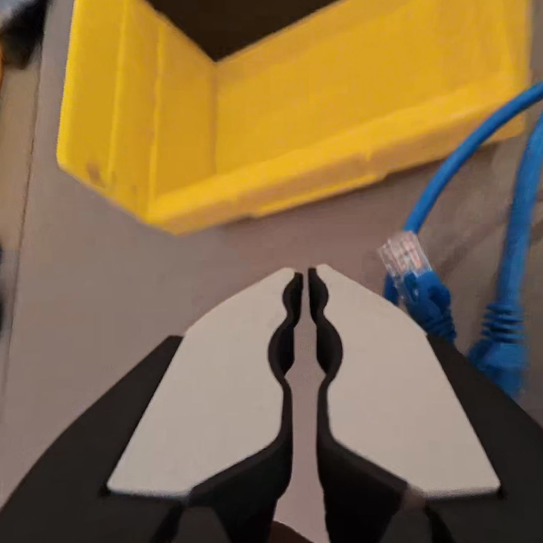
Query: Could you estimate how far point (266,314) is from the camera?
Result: approx. 4.0 in
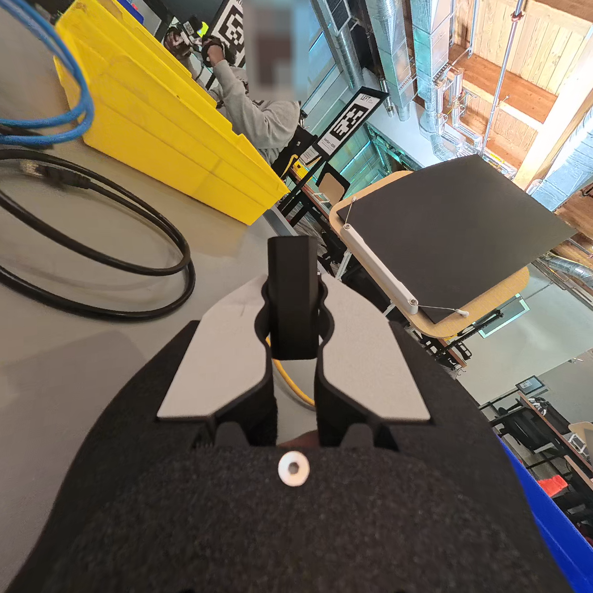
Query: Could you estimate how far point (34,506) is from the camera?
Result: approx. 3.7 in
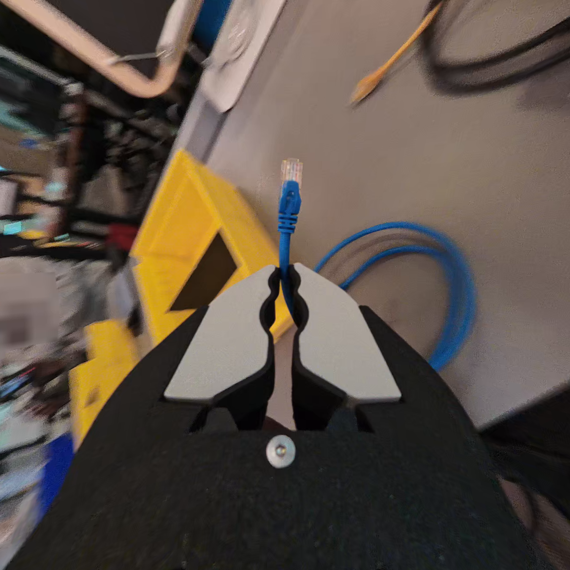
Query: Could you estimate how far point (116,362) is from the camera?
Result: approx. 25.5 in
